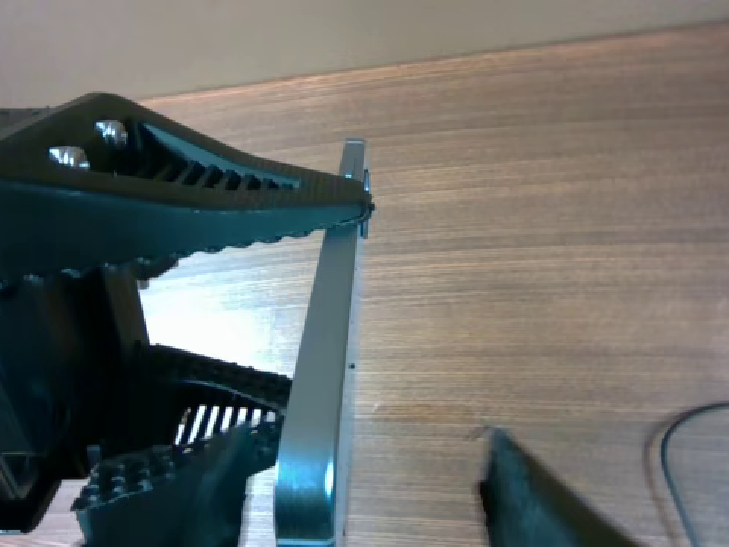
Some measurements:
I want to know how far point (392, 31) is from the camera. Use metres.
Roughly 0.522m.
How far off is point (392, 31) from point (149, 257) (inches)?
My estimate is 19.6in.
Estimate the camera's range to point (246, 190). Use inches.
Looks like 4.3in.
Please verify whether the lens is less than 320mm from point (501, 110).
No
